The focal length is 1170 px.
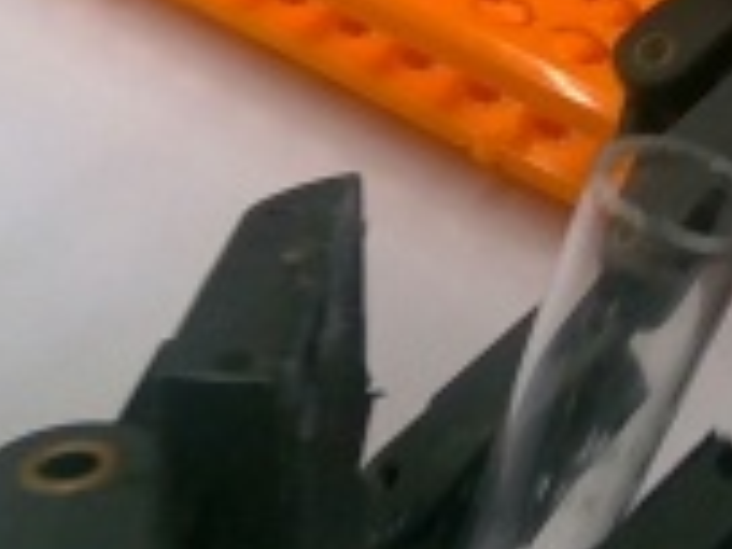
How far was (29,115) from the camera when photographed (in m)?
0.328

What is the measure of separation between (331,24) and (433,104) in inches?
1.65

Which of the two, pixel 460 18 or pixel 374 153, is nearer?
pixel 460 18

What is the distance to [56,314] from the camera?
28.4 centimetres

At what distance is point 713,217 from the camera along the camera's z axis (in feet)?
0.327

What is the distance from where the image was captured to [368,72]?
1.072 feet

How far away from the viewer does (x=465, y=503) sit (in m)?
0.127

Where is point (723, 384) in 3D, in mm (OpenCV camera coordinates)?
(91, 28, 289)

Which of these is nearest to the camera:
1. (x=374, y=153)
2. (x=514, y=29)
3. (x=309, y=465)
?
(x=309, y=465)

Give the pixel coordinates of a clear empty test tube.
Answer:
[589, 379]

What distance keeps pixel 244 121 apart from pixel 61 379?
99mm

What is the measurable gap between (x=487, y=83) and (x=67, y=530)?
0.811 feet

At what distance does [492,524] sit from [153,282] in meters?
0.187

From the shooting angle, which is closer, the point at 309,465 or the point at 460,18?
the point at 309,465

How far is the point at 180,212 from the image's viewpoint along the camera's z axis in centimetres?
31.0

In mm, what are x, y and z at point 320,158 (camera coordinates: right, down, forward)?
(-12, -33, 330)

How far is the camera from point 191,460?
0.245 ft

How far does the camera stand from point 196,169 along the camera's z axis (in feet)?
1.053
